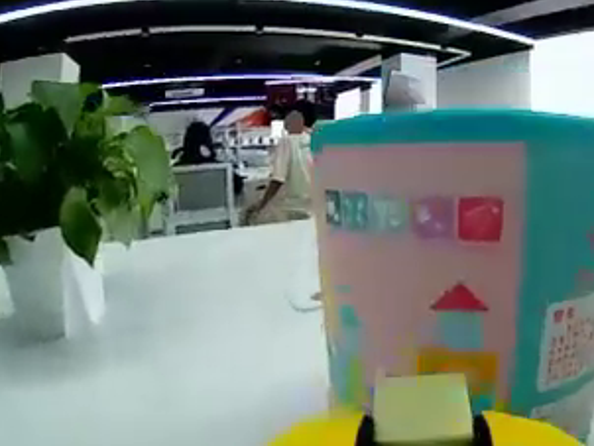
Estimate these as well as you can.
I'd like the distance from the camera to point column 498, row 91. A rough figure will do. Tell me briefly.
Depth: 5.4 m.
How far do you reckon point column 451, row 134 is from the yellow-green block at column 423, row 407? A rough figure will do. Tell me briefly.
That's roughly 0.1 m.
Tell me the distance between the camera and point column 128, row 73. A rough figure will do. Tell me briefly.
I'd say 6.2 m.
